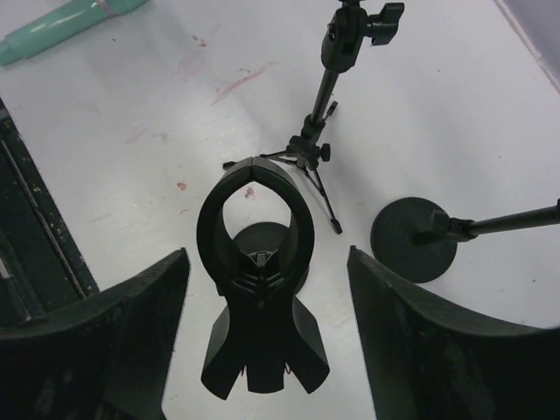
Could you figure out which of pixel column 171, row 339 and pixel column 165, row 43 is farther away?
pixel column 165, row 43
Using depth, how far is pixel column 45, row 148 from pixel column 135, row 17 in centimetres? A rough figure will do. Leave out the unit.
23
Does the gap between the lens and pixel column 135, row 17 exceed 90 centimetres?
no
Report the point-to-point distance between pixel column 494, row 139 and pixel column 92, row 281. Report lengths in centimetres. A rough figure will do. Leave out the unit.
59
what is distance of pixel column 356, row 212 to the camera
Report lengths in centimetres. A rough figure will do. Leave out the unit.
47
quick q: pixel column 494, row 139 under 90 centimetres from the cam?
yes
